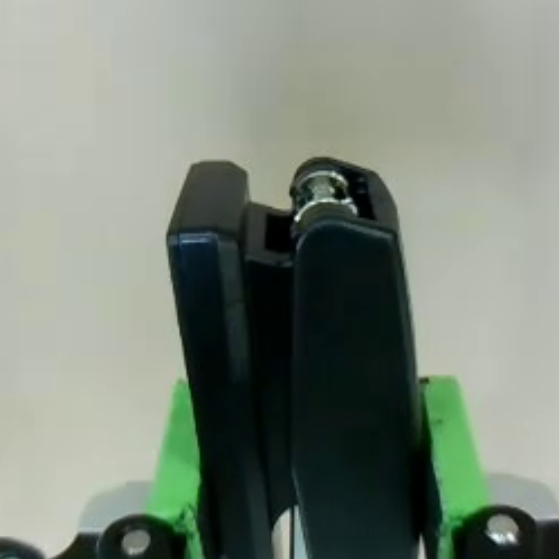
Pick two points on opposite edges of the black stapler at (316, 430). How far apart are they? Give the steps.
True span: about 3.3 cm
Endpoints: (201, 446), (421, 416)
Span in the image = sqrt((421 - 201)^2 + (446 - 416)^2) = 222 px
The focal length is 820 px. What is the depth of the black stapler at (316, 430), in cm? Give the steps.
Depth = focal length * true span / span in the image = 820 * 3.3 / 222 = 12.2 cm
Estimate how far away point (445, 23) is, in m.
0.238
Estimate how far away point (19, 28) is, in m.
0.249
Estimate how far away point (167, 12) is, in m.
0.244
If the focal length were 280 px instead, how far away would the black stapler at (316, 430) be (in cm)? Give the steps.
Depth = focal length * true span / span in the image = 280 * 3.3 / 222 = 4.2 cm
